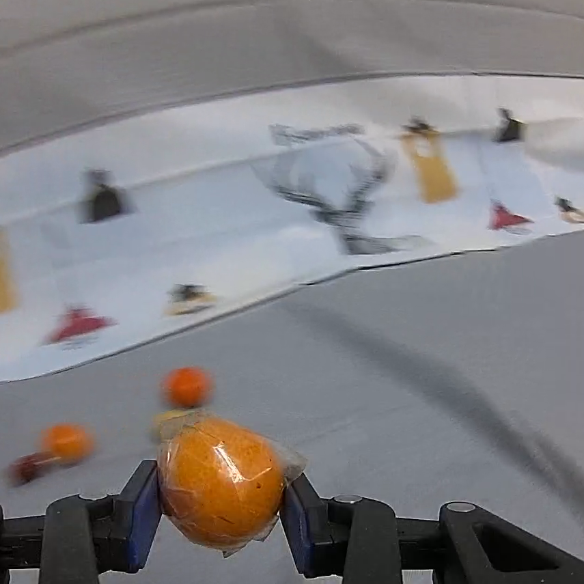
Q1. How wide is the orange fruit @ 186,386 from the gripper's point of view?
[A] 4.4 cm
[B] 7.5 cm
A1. [A]

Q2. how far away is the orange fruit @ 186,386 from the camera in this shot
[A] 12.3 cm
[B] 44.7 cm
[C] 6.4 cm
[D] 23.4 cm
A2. [B]

